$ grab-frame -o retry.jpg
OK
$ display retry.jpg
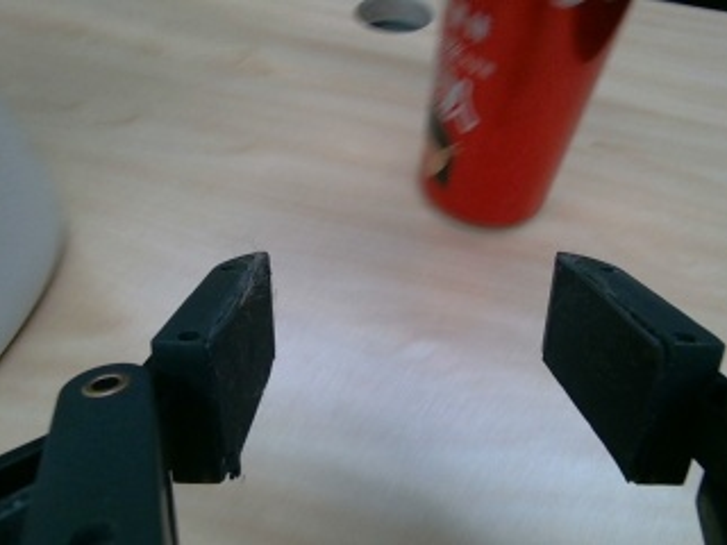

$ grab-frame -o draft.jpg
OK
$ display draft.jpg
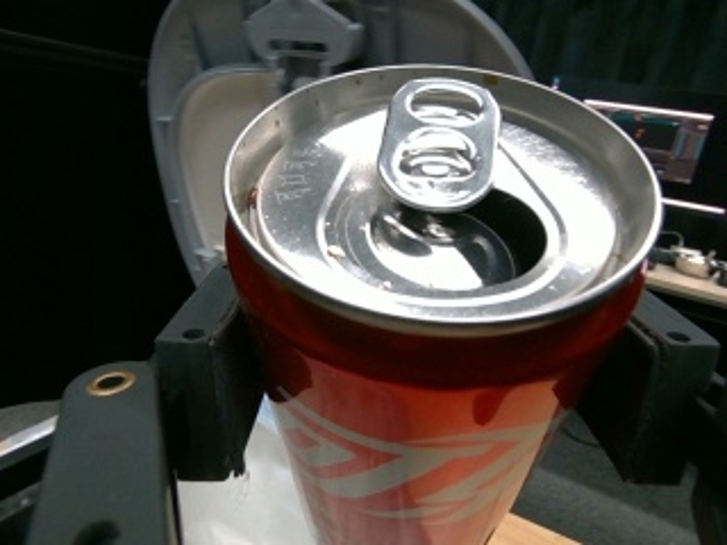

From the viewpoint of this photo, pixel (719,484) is 66 mm away.
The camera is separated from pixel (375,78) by 95 mm.
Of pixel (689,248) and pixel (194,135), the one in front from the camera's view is pixel (194,135).
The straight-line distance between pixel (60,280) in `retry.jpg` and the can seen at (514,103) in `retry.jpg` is 176 mm.
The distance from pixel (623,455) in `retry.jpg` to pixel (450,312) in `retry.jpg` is 105 mm.
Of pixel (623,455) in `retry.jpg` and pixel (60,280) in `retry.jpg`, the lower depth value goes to pixel (623,455) in `retry.jpg`.
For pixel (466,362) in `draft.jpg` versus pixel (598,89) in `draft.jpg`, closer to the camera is pixel (466,362) in `draft.jpg`.
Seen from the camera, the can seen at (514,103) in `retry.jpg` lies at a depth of 165 mm.
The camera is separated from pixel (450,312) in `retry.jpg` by 181 mm.
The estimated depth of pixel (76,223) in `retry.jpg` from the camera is 201 mm.
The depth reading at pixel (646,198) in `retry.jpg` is 219 mm.
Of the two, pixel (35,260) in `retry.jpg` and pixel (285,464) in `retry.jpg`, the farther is pixel (35,260) in `retry.jpg`.
